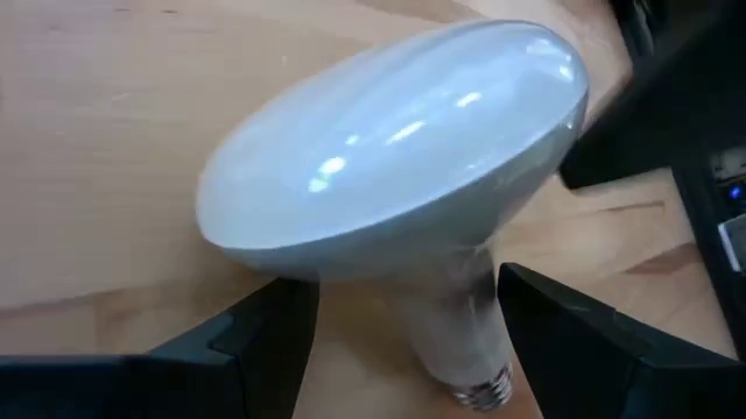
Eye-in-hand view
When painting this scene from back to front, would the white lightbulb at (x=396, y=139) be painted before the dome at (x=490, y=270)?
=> no
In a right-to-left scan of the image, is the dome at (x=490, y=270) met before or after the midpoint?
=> before
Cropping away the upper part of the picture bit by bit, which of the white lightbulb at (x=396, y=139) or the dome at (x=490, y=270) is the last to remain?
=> the dome
